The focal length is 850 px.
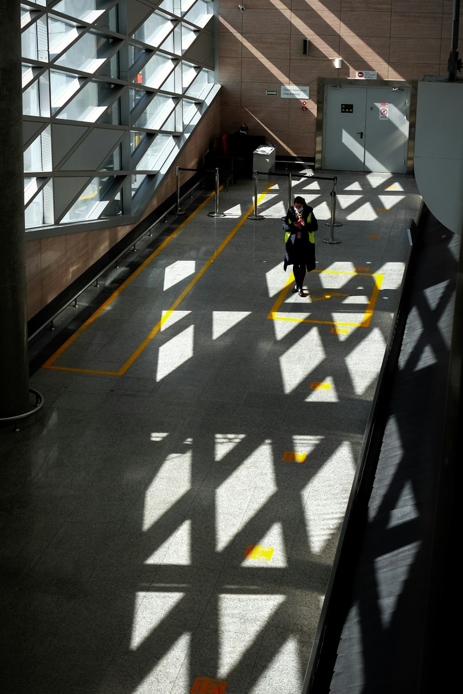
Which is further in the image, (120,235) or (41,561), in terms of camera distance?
(120,235)

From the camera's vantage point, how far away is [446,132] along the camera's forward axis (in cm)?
579

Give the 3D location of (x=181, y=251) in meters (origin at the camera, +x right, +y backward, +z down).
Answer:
(-0.97, -16.49, -1.85)

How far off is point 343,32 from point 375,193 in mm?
4925

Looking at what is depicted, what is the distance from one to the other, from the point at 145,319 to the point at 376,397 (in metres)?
4.52

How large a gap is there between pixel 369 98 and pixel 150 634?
20.0 metres

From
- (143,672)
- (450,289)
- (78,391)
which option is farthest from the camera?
(450,289)

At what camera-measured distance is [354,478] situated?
7884 millimetres

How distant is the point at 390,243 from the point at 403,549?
1067 centimetres

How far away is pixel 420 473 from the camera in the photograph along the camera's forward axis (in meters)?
8.27

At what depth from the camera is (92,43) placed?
14.5 metres

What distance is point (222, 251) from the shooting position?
1636 centimetres

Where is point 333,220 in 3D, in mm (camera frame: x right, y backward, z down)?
(1999, -16788, -2479)

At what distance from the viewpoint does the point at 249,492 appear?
8.35m

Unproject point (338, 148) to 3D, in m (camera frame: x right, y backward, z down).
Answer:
(3.02, -24.13, -5.59)

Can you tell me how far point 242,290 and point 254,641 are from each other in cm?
853

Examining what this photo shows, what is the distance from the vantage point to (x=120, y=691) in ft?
18.9

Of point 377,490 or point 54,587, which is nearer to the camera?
point 54,587

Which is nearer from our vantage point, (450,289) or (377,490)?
(377,490)

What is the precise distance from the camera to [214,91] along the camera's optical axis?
76.4 ft

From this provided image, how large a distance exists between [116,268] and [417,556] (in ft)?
32.5

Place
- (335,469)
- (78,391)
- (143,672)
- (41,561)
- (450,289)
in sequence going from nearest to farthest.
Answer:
(143,672), (41,561), (335,469), (78,391), (450,289)

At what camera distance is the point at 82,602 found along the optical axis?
672 centimetres
